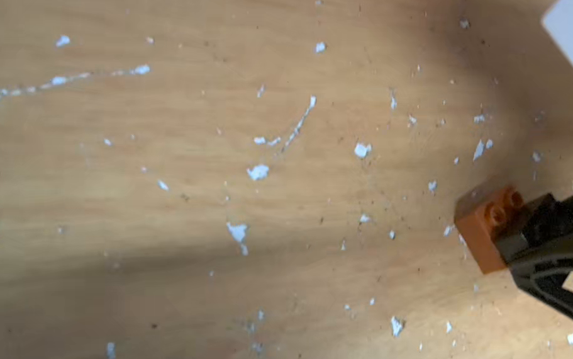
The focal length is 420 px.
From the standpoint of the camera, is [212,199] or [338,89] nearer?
[212,199]

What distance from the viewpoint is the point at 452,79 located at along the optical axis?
235 millimetres

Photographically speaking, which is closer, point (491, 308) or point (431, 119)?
point (491, 308)

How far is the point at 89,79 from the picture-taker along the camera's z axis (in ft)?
0.618

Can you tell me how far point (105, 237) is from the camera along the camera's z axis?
0.173 meters

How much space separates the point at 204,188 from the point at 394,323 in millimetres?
96

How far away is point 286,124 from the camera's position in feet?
0.661

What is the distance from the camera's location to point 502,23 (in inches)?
10.29

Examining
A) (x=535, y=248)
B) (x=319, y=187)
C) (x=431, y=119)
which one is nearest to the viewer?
(x=535, y=248)

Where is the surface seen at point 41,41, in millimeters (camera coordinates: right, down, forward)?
(-82, -46, 189)

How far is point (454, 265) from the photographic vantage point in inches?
7.84

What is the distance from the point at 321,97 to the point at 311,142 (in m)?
0.023

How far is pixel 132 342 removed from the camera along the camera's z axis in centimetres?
16.4

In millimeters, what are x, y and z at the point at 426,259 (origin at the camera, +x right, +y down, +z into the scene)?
(68, 37, 197)

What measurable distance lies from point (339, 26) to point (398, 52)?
3.4 cm

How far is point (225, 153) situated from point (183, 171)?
17 mm

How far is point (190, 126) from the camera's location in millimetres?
191

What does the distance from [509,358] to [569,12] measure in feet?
0.529

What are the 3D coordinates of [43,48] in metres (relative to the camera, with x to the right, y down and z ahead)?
(-0.082, -0.044, 0.188)

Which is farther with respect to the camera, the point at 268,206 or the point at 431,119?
the point at 431,119

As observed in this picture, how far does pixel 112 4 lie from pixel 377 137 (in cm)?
12.0

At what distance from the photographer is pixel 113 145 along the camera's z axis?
0.183 m

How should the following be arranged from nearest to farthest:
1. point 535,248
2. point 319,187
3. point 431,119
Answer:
point 535,248
point 319,187
point 431,119
